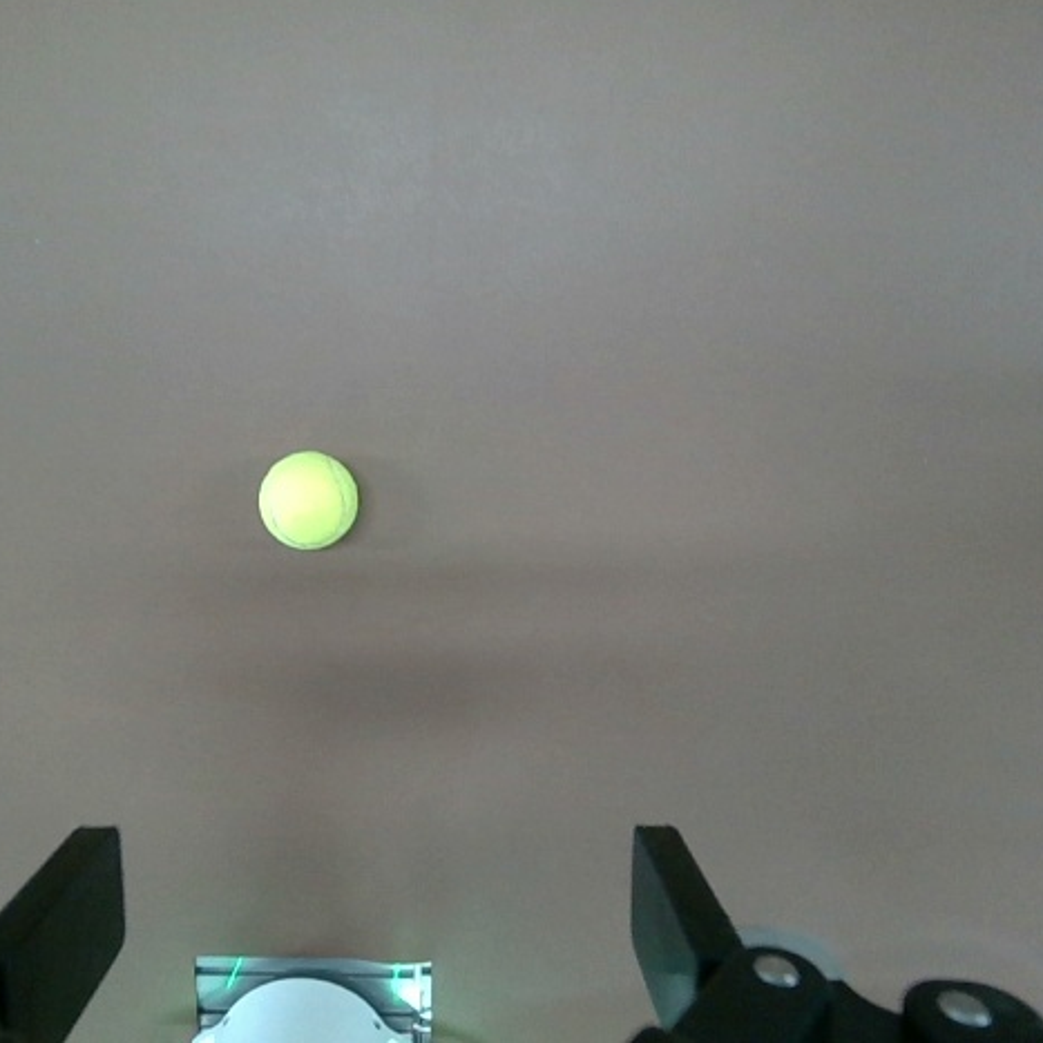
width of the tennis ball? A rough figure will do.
7 centimeters
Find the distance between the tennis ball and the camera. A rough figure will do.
57 centimeters
